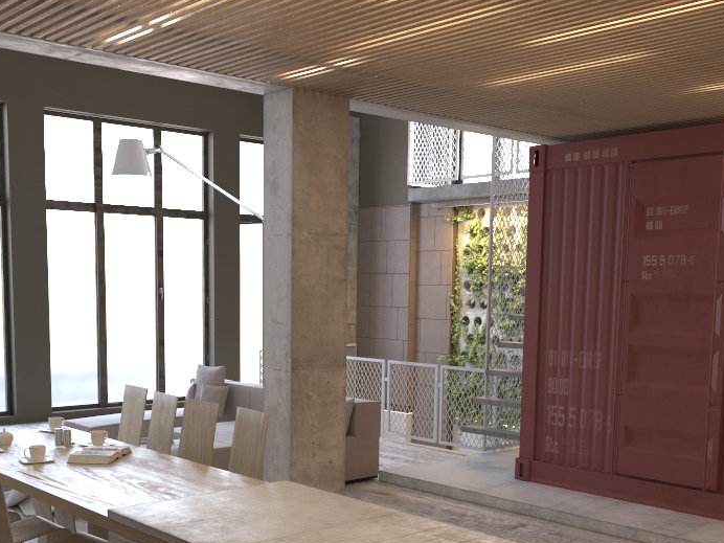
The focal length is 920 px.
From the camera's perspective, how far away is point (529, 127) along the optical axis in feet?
26.2

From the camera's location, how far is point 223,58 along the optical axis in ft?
18.7

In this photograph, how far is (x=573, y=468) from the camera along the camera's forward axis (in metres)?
8.17

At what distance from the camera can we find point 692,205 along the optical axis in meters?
7.50

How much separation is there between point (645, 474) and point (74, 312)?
854 centimetres

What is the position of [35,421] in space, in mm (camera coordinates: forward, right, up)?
(12402, -4520, -2054)

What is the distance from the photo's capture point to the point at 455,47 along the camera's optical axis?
17.9ft

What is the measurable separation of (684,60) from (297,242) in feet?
8.83

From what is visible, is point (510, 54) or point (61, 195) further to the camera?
point (61, 195)

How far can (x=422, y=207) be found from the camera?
549 inches

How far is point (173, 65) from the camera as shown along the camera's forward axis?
5.87m

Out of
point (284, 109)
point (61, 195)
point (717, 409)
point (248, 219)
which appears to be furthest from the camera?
point (248, 219)

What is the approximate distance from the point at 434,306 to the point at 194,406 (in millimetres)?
8238

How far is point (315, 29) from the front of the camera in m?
5.13

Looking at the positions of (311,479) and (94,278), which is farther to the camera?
(94,278)

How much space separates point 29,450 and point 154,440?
1029 millimetres

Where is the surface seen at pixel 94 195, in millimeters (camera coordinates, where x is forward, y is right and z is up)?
(13294, -3825, 1074)

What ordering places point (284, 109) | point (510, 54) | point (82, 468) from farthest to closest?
point (284, 109) > point (510, 54) > point (82, 468)

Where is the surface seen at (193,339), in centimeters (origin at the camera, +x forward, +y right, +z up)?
(1440, -267, -107)

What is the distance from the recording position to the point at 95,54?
562 cm

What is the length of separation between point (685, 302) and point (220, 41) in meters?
4.31

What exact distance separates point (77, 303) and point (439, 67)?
867cm

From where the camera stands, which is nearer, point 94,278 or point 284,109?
point 284,109
